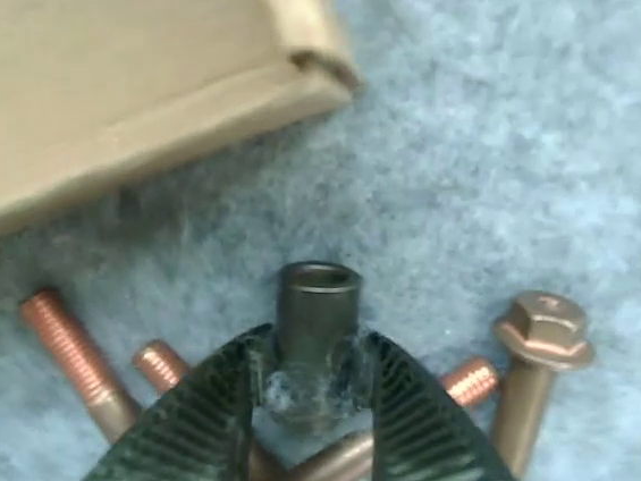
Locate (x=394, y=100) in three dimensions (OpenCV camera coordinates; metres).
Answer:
(0.014, -0.027, 0.100)

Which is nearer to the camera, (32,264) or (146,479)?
(146,479)

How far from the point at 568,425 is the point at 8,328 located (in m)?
0.133

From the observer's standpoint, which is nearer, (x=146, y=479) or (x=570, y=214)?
(x=146, y=479)

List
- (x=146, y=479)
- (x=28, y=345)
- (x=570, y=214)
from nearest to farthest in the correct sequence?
(x=146, y=479) < (x=570, y=214) < (x=28, y=345)

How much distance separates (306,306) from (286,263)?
1.4cm

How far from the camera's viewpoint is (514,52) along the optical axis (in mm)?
95

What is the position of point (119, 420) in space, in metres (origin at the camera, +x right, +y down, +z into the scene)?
(-0.047, 0.042, 0.122)

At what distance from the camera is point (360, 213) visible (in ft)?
0.351

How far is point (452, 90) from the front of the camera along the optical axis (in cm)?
9.8

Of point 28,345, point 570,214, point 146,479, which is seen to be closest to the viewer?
point 146,479

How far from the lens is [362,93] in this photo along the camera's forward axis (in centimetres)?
10.0

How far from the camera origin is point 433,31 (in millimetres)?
96

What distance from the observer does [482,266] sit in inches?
4.21

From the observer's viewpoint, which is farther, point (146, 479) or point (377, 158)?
point (377, 158)

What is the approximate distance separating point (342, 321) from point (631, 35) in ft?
0.249

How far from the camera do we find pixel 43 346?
125 millimetres

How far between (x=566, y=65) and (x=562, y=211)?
28 millimetres

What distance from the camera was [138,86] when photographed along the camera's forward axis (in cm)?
10.4

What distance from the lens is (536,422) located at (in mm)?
106

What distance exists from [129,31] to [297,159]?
0.040 meters

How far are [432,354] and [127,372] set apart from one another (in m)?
0.072

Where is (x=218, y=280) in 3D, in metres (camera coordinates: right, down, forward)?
(-0.023, 0.009, 0.115)
